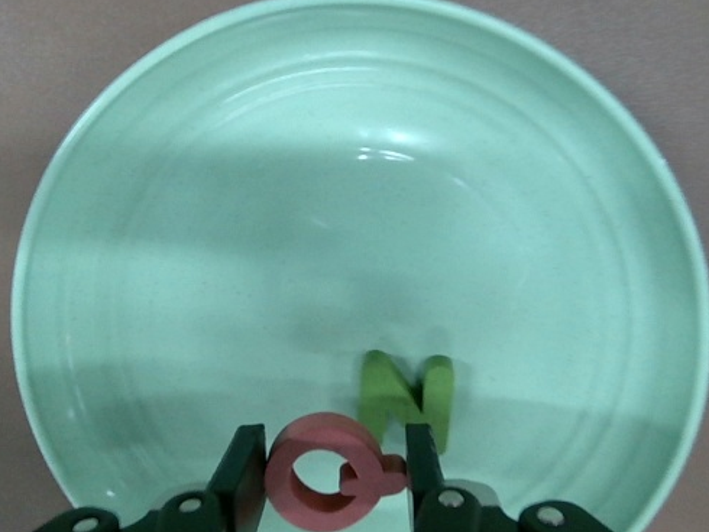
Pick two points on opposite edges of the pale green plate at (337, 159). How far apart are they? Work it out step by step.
Actual span ≈ 18.7 cm
Edges: (19, 248), (706, 273)
Span in pixels = √((706 - 19)² + (273 - 248)²) = 687 px
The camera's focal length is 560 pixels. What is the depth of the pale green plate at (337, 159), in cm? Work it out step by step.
Distance from the camera = focal length · actual span / span in pixels = 560 · 18.7 / 687 = 15.2 cm
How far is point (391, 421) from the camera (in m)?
0.18
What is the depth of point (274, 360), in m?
0.18
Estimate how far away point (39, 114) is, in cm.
17.6
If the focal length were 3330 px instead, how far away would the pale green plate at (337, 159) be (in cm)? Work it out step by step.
Distance from the camera = focal length · actual span / span in pixels = 3330 · 18.7 / 687 = 90.6 cm
